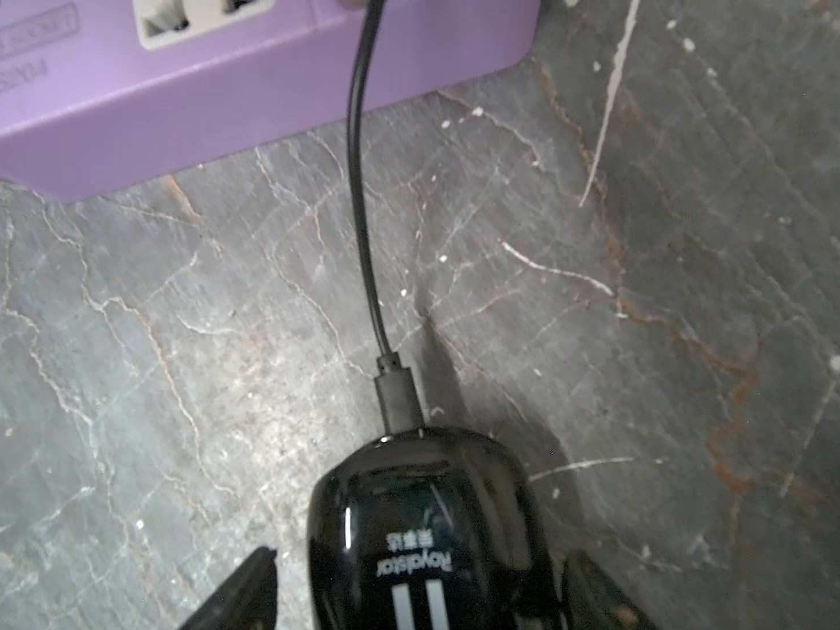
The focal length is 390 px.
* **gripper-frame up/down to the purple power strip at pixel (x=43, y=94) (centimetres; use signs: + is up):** +9.7
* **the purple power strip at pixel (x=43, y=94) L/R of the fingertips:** left
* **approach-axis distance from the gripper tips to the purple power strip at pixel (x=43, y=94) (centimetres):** 4.3
